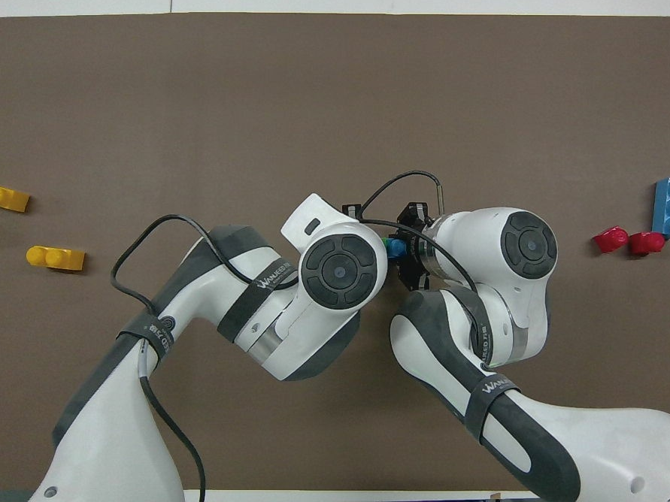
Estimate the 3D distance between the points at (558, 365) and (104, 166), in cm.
82.7
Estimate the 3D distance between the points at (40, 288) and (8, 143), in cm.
26.0
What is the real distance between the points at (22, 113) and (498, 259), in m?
0.851
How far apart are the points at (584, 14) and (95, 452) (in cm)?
93.7
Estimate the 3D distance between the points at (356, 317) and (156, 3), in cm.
72.6
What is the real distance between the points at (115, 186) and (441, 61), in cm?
59.4
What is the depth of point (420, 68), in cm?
89.0
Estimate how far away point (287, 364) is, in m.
0.497
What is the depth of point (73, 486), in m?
0.346
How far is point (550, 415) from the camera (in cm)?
42.3
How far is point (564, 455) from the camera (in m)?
0.400
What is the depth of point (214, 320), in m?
0.509
